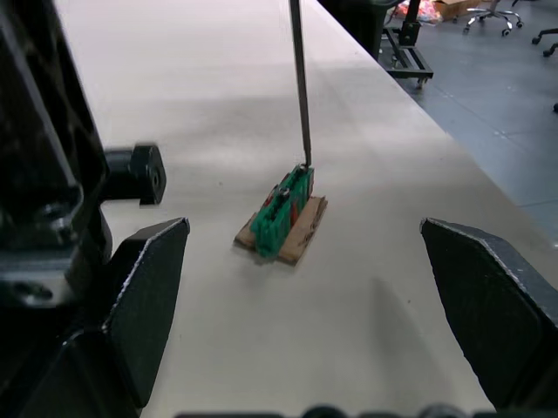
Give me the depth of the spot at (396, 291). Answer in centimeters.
12.6 centimeters or so.
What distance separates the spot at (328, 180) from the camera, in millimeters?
Approximately 178 millimeters.
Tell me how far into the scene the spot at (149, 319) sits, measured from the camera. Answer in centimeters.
Estimated at 6.9 centimeters.
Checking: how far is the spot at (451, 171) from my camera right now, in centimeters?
18.6 centimeters or so.
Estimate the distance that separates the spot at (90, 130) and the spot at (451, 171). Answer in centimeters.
My estimate is 18.0 centimeters.
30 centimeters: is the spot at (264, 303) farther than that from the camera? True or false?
false
